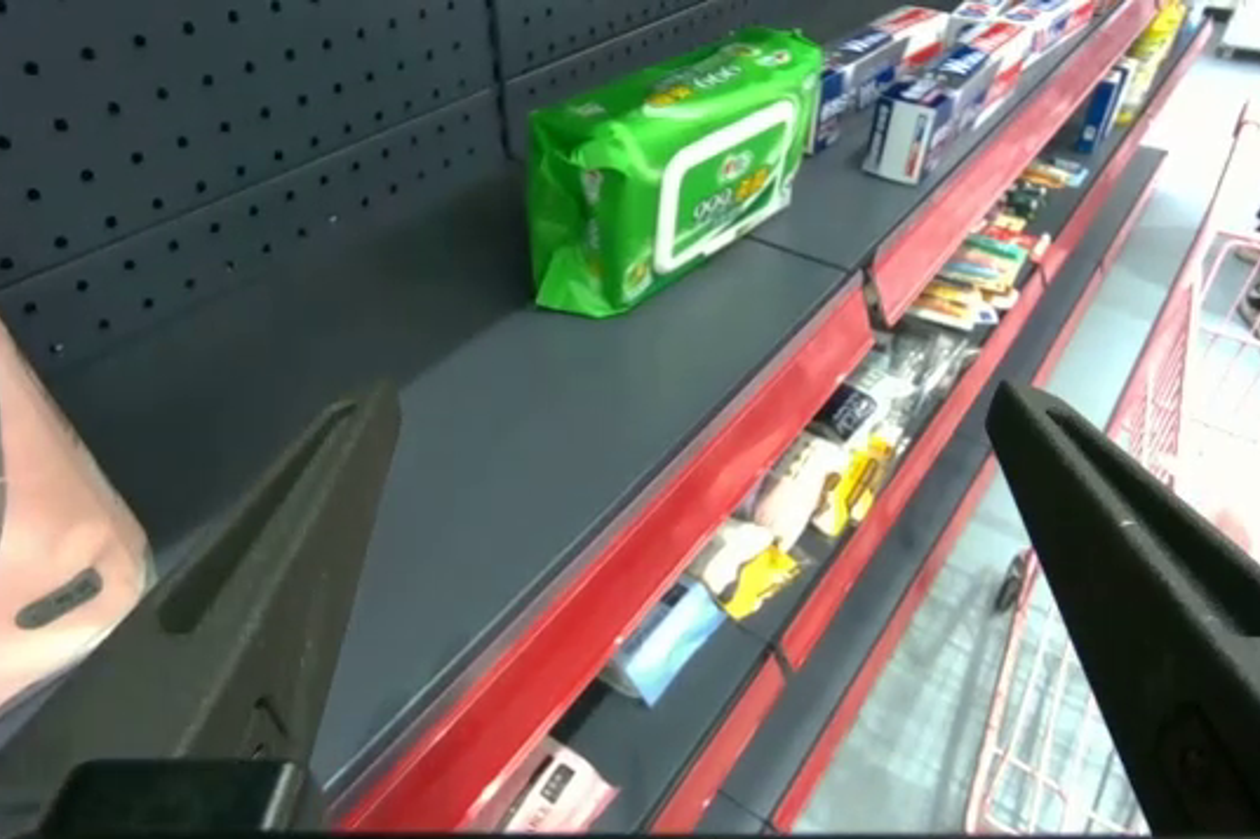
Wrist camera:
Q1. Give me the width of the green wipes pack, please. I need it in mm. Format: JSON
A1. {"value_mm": 111}

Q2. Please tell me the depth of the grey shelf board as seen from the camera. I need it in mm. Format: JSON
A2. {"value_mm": 365}

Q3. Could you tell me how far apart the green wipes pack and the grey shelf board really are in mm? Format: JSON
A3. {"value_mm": 152}

